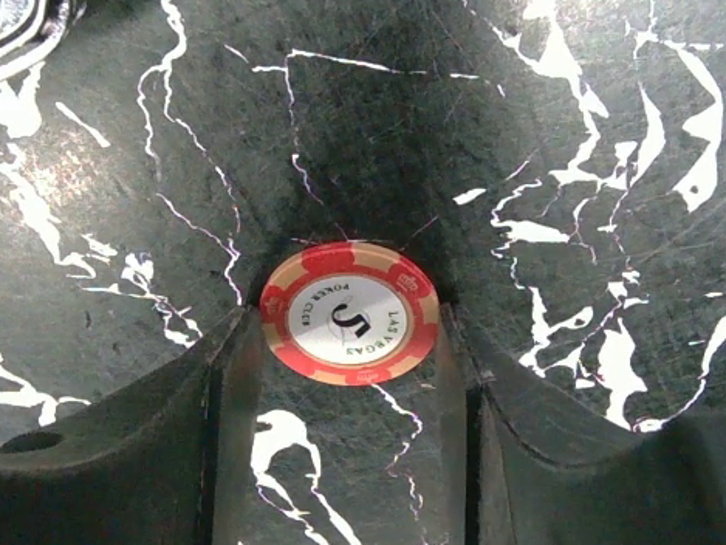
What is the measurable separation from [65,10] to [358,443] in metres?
0.130

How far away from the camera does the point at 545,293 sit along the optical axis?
146mm

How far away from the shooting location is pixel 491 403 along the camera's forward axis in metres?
0.088

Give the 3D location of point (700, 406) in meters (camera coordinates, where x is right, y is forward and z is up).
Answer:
(0.085, 0.168, -0.034)

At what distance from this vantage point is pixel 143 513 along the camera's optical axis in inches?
2.63

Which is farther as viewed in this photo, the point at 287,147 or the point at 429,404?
the point at 429,404

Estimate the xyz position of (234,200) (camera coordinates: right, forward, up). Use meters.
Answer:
(-0.025, 0.134, 0.014)

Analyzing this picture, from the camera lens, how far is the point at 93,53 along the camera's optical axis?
116 millimetres

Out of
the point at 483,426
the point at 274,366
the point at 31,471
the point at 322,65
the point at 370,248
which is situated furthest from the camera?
the point at 274,366

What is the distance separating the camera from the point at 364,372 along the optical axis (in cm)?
15.7

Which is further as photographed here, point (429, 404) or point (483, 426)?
point (429, 404)

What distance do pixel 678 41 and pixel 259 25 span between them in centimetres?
7.2

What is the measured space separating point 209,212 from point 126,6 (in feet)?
0.137

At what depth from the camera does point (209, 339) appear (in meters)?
0.123

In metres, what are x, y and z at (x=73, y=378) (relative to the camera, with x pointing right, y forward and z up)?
(-0.070, 0.167, -0.026)

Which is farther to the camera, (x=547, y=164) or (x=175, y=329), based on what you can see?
(x=175, y=329)

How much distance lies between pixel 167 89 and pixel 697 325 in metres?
0.124

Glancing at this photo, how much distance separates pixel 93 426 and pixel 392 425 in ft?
0.336

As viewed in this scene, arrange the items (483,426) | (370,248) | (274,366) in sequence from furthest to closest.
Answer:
1. (274,366)
2. (370,248)
3. (483,426)

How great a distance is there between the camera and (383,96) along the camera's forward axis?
0.392ft

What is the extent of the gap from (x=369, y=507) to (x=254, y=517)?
0.034 metres

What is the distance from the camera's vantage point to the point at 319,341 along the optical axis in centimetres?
15.2

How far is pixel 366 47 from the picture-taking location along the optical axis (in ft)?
0.374
